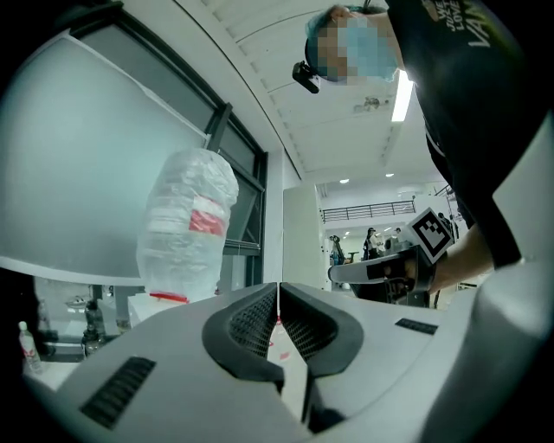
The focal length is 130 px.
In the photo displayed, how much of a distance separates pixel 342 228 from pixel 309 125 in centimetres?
458.3

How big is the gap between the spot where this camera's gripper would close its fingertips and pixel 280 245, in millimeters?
1584

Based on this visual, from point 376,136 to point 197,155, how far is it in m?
3.229

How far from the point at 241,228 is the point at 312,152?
2.320 meters

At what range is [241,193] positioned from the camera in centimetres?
169.4

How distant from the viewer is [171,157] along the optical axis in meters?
0.339

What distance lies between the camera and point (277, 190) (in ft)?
6.309

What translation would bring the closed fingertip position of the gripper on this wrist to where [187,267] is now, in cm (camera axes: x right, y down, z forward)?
(-25.1, 7.6, 19.0)

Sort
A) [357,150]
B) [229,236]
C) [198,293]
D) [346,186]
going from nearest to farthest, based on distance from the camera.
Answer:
[198,293]
[229,236]
[357,150]
[346,186]

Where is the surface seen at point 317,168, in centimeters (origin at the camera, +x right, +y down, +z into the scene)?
(106.2, -138.7, 327.0)

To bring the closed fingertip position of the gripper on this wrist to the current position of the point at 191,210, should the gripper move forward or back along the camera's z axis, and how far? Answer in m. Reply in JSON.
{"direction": "forward", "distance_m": 0.215}

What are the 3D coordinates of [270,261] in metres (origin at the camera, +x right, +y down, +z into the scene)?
(-0.092, 0.548, 1.657)

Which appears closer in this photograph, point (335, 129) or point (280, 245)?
point (280, 245)

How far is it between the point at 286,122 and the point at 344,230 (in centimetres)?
500.3

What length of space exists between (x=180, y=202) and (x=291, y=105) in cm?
226.4

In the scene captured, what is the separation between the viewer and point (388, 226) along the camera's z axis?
469.2cm

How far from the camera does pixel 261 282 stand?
160.5 cm

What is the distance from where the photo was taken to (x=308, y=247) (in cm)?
153.9

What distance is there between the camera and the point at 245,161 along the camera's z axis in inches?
75.42

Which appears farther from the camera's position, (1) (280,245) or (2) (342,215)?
(2) (342,215)

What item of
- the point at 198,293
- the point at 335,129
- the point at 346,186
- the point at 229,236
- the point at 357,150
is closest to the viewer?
the point at 198,293

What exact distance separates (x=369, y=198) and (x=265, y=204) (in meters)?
5.246

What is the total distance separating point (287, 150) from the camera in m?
2.333

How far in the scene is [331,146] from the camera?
98.35 inches

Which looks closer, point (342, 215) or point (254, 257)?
point (254, 257)

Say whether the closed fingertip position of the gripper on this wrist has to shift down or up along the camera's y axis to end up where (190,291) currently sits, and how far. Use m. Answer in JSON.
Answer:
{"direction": "down", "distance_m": 0.152}

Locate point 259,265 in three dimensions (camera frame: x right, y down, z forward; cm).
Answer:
(-24.5, 60.9, 168.5)
